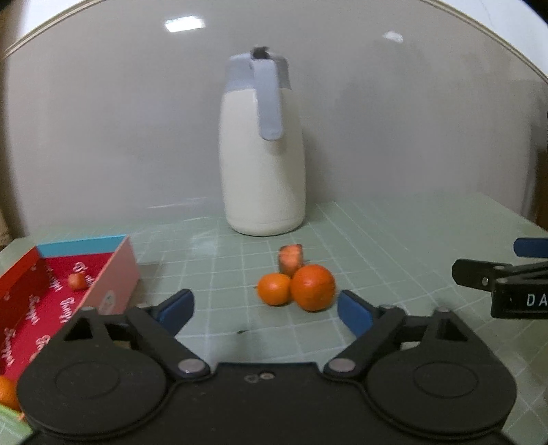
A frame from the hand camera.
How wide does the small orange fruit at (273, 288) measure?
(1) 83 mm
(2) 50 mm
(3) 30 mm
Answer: (3)
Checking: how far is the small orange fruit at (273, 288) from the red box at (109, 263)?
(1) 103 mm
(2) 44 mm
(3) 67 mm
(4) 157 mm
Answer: (4)
